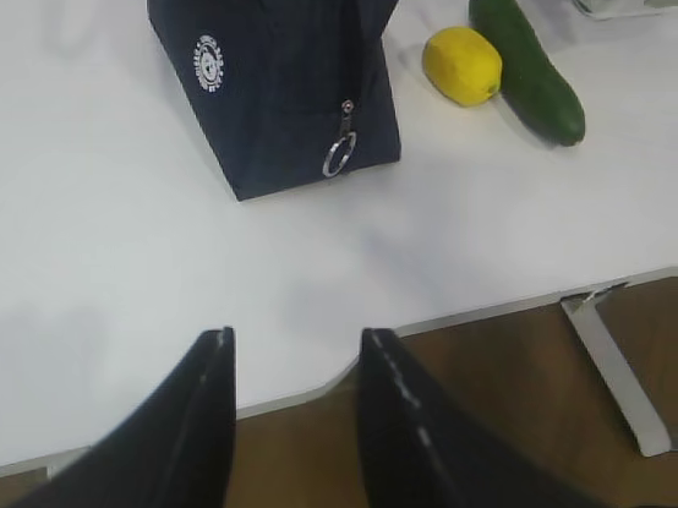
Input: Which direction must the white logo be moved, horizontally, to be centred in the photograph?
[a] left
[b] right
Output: b
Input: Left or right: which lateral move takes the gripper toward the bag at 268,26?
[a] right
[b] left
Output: b
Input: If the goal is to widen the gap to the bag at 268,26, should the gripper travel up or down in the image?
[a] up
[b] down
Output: b
